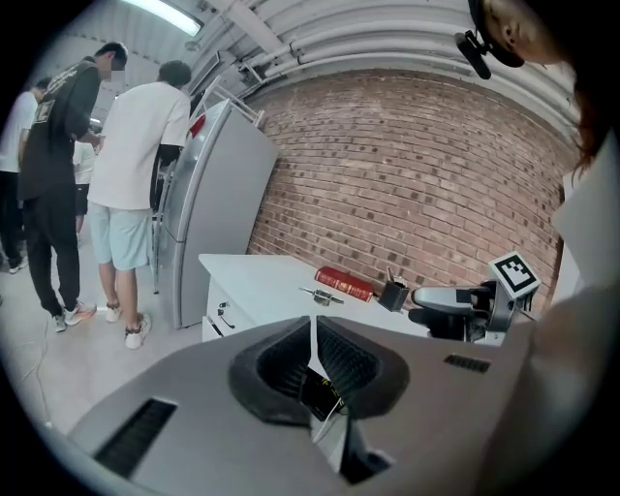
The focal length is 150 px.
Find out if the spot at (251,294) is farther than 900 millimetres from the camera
no
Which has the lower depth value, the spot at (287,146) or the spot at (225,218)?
the spot at (225,218)
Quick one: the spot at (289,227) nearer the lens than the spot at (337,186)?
no
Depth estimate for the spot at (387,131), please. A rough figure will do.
about 711 millimetres
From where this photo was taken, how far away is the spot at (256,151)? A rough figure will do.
about 849 millimetres
